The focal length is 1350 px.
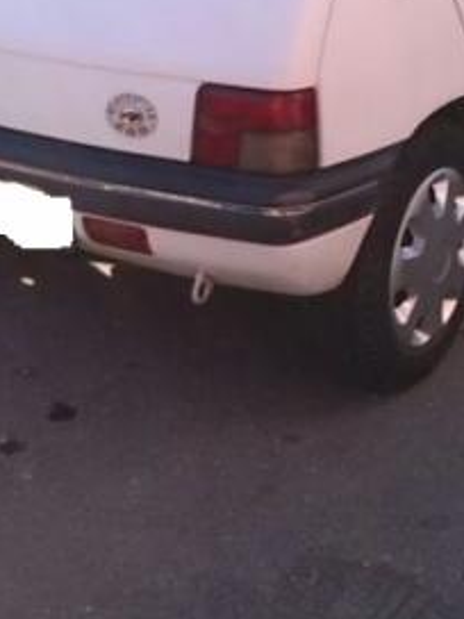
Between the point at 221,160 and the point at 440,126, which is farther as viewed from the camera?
the point at 440,126

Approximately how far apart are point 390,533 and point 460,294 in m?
0.82

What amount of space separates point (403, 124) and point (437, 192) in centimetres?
34

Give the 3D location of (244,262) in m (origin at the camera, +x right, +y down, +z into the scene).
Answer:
(0.03, -0.10, 2.82)

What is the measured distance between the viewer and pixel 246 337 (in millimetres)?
3719

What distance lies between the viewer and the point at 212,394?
3469 millimetres

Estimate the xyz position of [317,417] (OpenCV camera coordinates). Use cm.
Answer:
(21, 26, 338)

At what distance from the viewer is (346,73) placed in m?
2.79

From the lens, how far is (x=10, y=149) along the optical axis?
9.60 feet

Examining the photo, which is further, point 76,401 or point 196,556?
point 76,401

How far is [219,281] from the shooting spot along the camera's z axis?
2.91 metres

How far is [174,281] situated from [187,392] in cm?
60

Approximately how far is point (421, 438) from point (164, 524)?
71cm

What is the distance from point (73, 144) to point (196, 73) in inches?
13.5

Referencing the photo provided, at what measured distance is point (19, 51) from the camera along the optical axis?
2.87 m

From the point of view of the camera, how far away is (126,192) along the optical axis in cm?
279

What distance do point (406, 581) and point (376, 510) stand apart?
0.25 meters

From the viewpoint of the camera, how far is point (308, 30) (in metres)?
2.68

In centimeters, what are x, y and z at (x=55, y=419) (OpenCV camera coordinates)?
(-43, 26, 333)

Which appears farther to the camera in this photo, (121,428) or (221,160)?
(121,428)

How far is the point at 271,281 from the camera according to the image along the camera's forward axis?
287 cm
